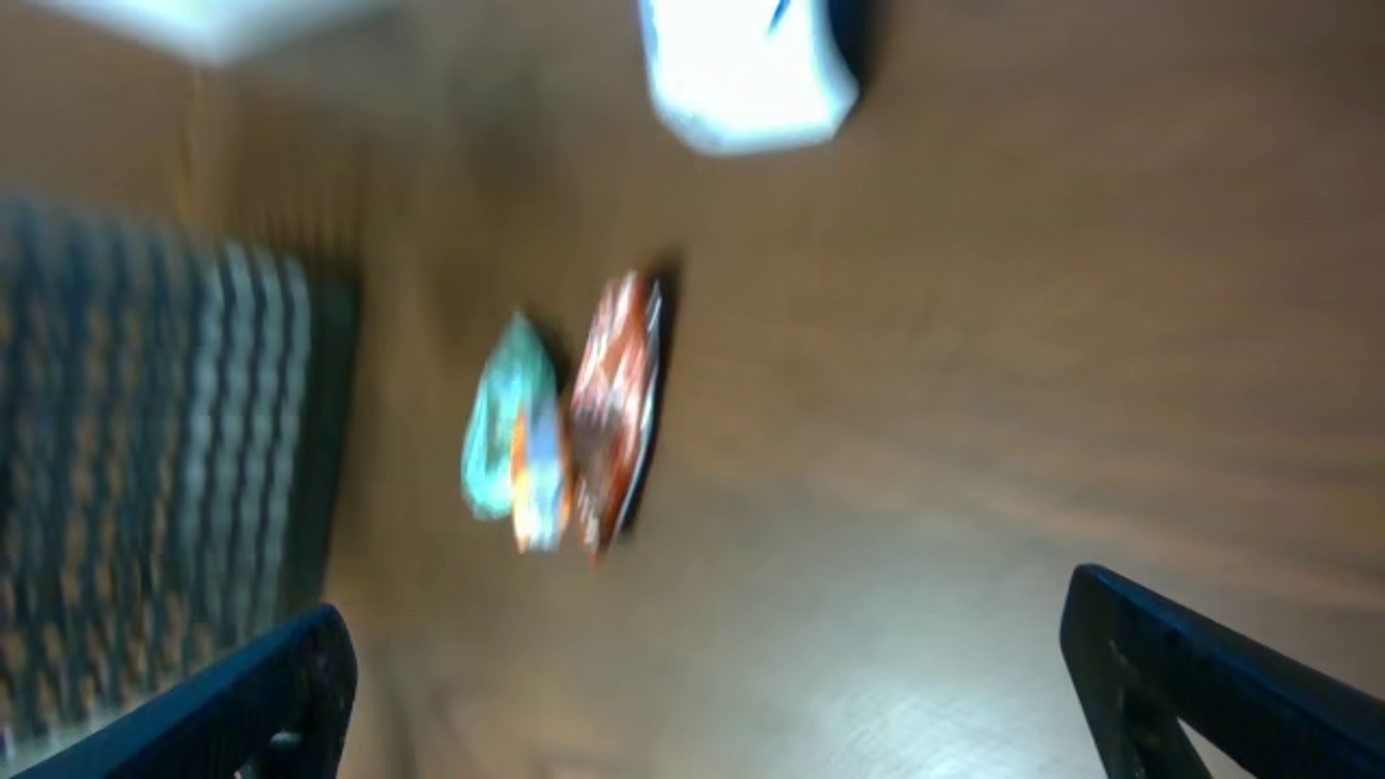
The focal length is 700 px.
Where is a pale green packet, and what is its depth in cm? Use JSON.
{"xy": [516, 388], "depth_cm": 42.5}
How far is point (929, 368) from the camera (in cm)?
32.3
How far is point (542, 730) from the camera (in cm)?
46.0
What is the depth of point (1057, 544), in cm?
29.1
